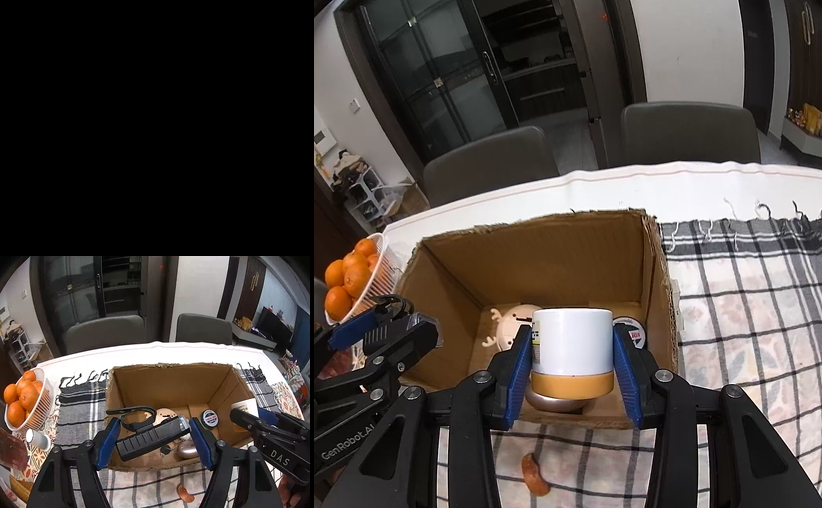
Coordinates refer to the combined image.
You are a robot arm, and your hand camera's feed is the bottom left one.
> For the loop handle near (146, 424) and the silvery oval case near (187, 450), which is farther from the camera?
the silvery oval case
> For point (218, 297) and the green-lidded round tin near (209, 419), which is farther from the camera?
point (218, 297)
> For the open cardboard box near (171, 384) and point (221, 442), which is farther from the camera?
the open cardboard box near (171, 384)
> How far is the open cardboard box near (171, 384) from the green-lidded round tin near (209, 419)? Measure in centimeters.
13.0 centimeters
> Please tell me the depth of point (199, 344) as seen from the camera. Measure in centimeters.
51.8 centimeters
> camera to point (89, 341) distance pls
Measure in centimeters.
45.5 centimeters
